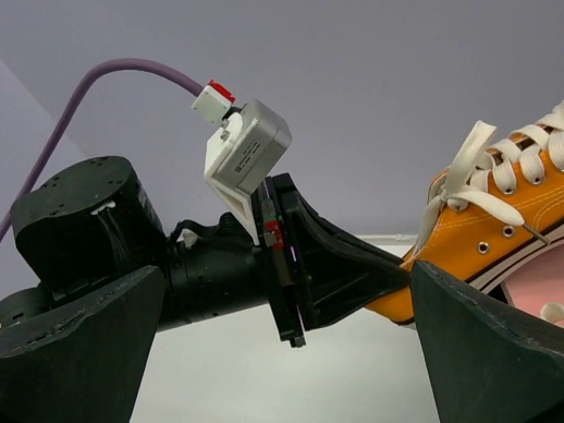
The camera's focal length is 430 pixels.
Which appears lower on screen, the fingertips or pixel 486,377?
Pixel 486,377.
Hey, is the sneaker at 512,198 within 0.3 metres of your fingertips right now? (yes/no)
Yes.
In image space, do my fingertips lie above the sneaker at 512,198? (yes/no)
No.
